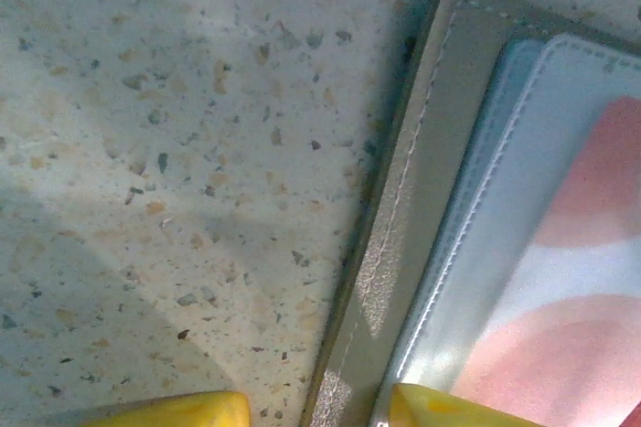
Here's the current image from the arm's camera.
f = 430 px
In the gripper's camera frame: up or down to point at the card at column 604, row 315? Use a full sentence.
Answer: For pointing at the card at column 604, row 315, the required shift in the wrist image is up.
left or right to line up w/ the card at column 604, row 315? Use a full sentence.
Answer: Relative to the end effector, the card at column 604, row 315 falls on the right.
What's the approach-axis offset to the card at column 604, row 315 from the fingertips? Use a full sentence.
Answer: Moving straight along its axis, the tool tip reaches the level of the card at column 604, row 315 after 9 mm.
